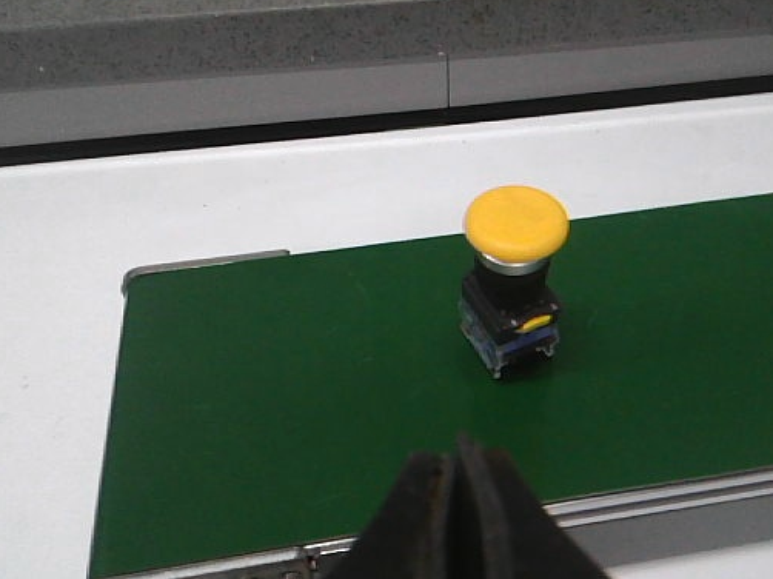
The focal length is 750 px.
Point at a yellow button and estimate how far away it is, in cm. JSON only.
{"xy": [516, 224], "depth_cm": 26.2}
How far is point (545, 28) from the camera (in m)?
0.492
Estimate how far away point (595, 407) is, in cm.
31.0
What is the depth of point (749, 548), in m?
0.342
